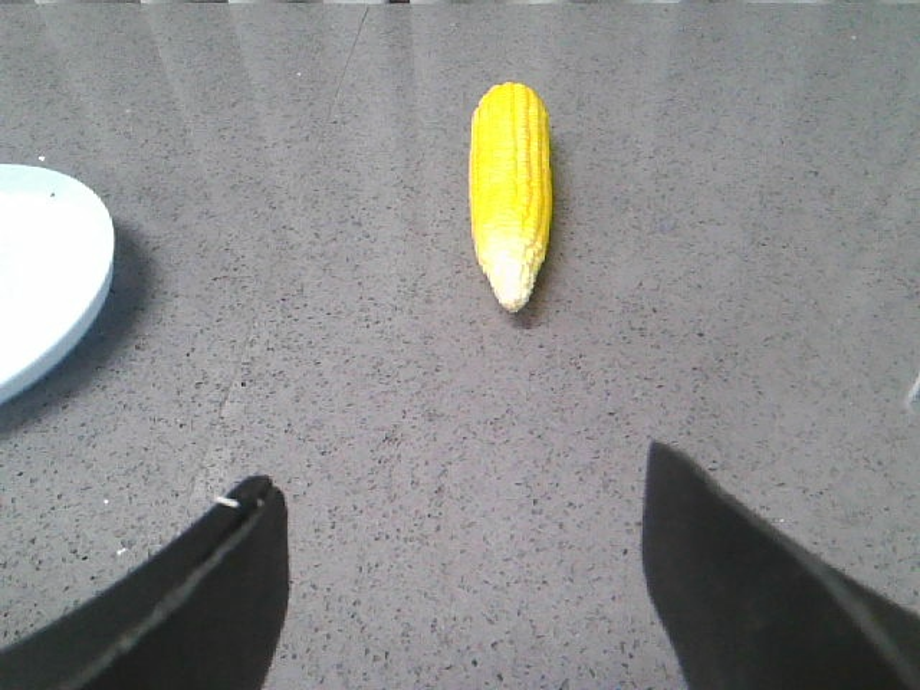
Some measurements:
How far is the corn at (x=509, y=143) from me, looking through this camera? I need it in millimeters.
411 mm

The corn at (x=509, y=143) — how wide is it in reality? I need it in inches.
1.8 in

